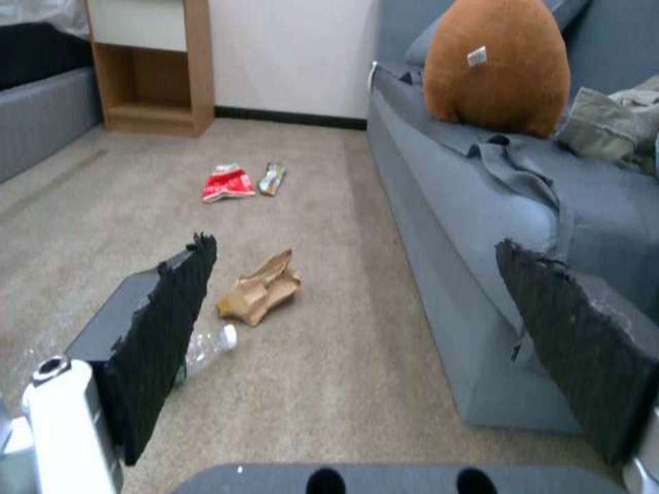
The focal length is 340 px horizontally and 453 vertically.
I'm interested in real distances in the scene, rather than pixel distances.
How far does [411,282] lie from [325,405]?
382 mm

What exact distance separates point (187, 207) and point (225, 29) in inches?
37.22

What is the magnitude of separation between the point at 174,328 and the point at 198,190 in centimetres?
111.1

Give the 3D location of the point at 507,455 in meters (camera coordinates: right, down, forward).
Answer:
(0.286, 0.250, 0.538)

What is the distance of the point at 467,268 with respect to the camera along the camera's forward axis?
1.803 ft

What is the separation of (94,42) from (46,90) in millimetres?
280

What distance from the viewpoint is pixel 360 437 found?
0.535 metres

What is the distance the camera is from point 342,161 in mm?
1471

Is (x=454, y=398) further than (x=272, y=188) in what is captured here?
No

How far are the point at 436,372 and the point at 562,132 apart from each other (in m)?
0.398

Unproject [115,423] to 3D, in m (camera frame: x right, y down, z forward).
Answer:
(-0.044, 0.027, 0.068)

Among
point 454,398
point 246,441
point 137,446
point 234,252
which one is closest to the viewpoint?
point 137,446

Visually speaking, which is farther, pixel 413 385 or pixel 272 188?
pixel 272 188

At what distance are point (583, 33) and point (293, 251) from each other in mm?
1116

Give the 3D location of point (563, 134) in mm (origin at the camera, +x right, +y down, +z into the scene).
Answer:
(415, -152, 593)

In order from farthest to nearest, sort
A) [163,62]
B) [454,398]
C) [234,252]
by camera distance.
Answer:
[163,62]
[234,252]
[454,398]

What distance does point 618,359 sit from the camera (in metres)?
0.075

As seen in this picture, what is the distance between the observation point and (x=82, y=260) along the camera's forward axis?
0.784 metres

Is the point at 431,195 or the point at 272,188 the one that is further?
the point at 272,188

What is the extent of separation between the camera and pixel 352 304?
30.31 inches

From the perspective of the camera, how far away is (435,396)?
0.608 metres

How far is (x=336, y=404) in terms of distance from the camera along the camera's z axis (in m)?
0.575

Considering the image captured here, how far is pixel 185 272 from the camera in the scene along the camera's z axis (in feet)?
0.315
